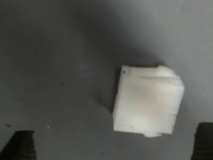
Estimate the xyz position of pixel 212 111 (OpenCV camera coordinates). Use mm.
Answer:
(47, 14, 156)

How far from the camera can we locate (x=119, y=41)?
0.452 feet

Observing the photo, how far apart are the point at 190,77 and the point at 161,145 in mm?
36

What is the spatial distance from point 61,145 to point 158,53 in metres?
0.062

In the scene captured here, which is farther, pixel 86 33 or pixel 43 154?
pixel 43 154

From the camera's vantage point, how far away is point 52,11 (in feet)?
0.428

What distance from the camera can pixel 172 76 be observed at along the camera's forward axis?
13.6cm

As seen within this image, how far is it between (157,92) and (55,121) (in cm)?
4.8

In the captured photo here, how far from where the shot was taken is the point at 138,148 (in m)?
0.163

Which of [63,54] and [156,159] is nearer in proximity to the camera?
[63,54]

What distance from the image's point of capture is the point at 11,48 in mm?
137

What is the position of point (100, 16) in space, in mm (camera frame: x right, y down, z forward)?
(-3, -24, 132)

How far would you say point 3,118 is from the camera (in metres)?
0.152

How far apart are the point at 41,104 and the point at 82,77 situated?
22mm

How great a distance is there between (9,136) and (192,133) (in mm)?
82

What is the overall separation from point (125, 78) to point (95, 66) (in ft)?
0.050

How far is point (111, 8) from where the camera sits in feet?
0.430

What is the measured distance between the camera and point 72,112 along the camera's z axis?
15.3cm

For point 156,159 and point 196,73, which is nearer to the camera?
point 196,73

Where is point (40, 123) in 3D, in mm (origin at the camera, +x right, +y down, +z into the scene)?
(-29, 19, 154)

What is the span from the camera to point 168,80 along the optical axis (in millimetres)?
135
